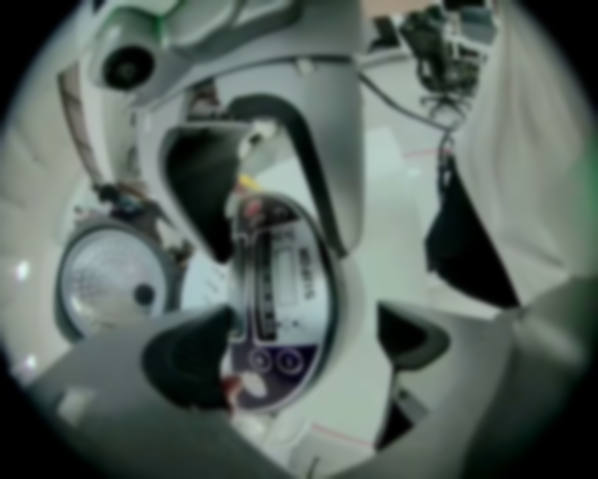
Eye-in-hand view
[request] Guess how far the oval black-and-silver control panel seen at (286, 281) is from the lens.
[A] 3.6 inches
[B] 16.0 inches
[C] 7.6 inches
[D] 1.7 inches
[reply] [A] 3.6 inches
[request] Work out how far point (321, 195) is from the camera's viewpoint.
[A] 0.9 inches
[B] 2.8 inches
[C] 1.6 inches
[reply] [B] 2.8 inches
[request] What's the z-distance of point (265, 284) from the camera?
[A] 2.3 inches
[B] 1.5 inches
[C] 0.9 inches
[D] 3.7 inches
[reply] [D] 3.7 inches
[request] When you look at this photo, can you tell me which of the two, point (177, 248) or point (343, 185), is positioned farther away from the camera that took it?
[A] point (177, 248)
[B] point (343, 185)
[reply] [A] point (177, 248)
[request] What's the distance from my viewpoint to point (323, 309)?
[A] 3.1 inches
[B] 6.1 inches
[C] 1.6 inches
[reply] [A] 3.1 inches
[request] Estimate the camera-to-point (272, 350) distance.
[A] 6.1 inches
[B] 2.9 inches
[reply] [B] 2.9 inches
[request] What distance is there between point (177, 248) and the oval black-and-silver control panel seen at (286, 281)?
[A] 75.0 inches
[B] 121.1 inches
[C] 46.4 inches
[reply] [C] 46.4 inches
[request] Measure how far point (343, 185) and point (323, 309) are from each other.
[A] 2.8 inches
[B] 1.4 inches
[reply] [A] 2.8 inches
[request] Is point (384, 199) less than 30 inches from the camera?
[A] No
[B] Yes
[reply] [B] Yes
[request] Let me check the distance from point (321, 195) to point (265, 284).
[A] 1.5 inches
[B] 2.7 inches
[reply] [B] 2.7 inches
